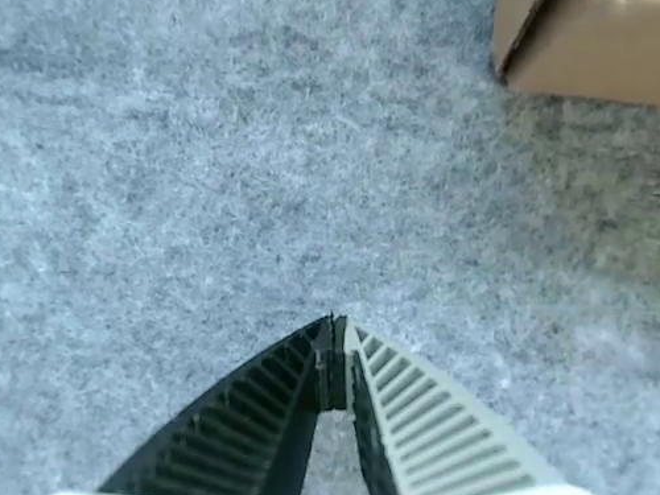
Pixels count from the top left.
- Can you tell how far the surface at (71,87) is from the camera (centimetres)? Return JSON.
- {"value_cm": 13.8}
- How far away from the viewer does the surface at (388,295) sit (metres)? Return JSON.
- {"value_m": 0.131}
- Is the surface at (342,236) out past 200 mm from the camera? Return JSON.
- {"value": false}
